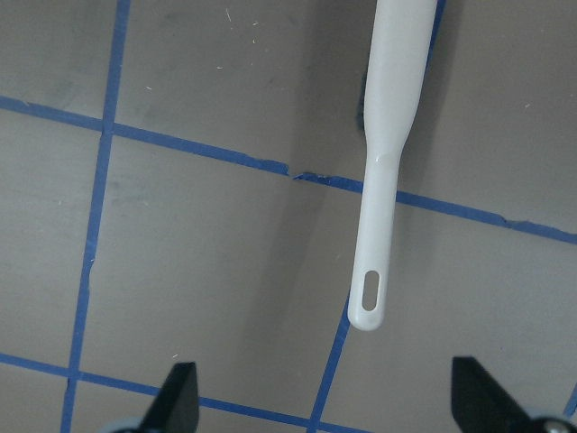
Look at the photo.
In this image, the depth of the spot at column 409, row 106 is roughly 11.3 inches.
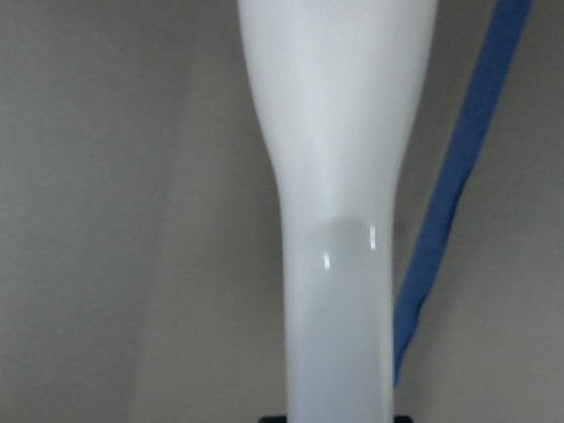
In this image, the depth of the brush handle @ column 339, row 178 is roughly 4.9 inches.
